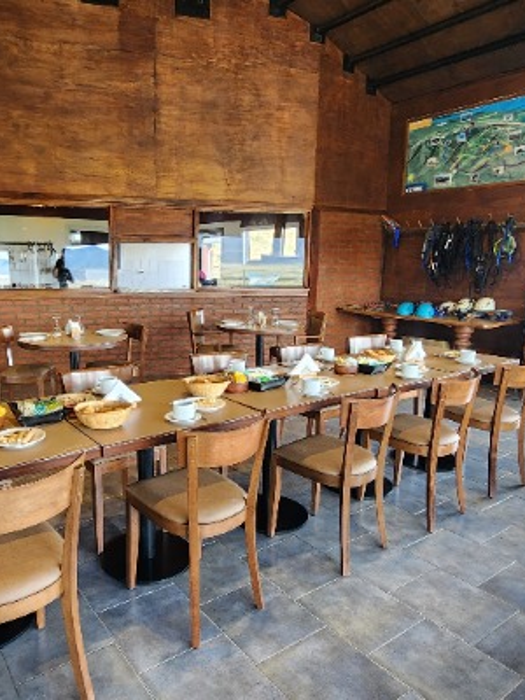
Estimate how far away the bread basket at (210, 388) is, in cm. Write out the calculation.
Endpoints: (184, 384), (229, 384)
True size ≈ 23.4 cm
Size in pixels = 229 - 184 = 45 px
Focal length ≈ 540 px
Depth = focal length * true size / size in pixels = 540 * 23.4 / 45 = 280.8 cm
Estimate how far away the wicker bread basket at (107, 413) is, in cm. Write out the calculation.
Endpoints: (74, 409), (133, 409)
True size ≈ 25.6 cm
Size in pixels = 133 - 74 = 59 px
Depth = focal length * true size / size in pixels = 540 * 25.6 / 59 = 234.3 cm
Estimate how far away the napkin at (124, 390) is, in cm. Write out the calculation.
Endpoints: (109, 387), (141, 401)
True size ≈ 16.8 cm
Size in pixels = sqrt((141 - 109)^2 + (401 - 387)^2) = 35 px
Depth = focal length * true size / size in pixels = 540 * 16.8 / 35 = 259.2 cm
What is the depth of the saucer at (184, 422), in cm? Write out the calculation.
Endpoints: (164, 419), (203, 419)
True size ≈ 18.0 cm
Size in pixels = 203 - 164 = 39 px
Depth = focal length * true size / size in pixels = 540 * 18.0 / 39 = 249.2 cm
